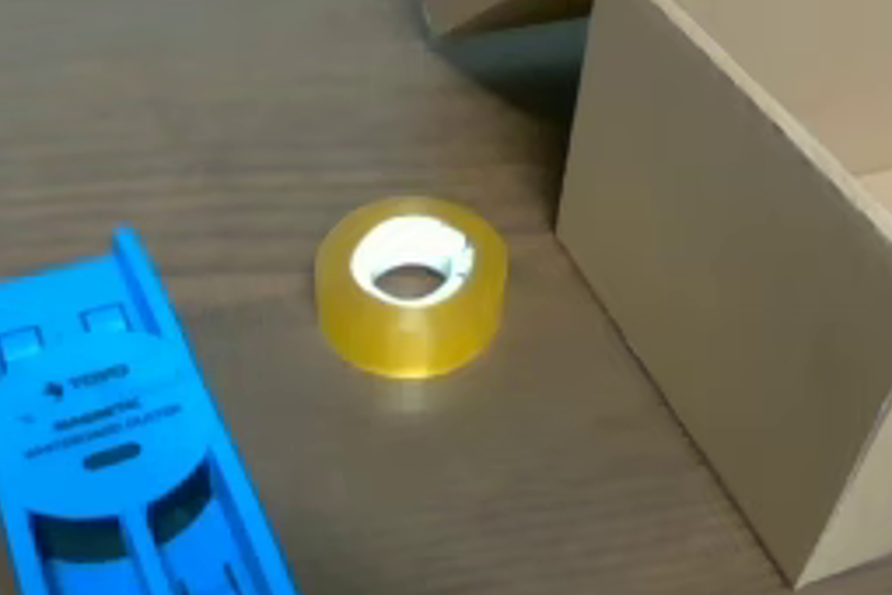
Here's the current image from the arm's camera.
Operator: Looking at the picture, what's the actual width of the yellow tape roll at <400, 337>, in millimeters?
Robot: 52 millimeters
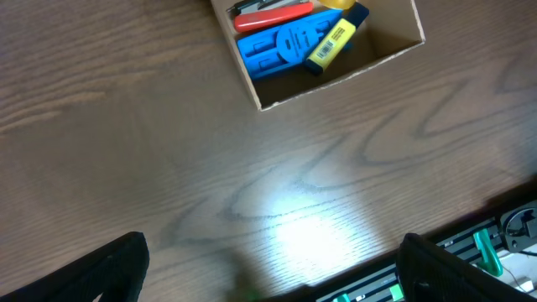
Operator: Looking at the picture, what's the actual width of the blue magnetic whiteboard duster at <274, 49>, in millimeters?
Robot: 50 millimeters
